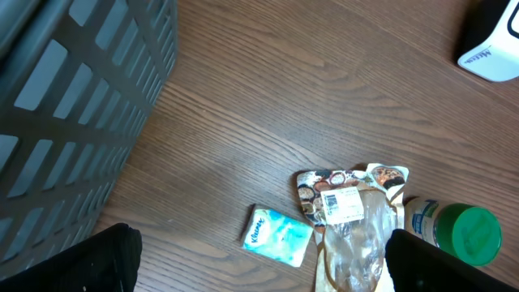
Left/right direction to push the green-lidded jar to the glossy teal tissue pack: left.
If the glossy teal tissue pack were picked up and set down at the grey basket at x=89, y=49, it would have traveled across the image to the left.
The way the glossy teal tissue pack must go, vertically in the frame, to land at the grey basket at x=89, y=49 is up.
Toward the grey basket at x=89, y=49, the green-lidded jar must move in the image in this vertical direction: up.
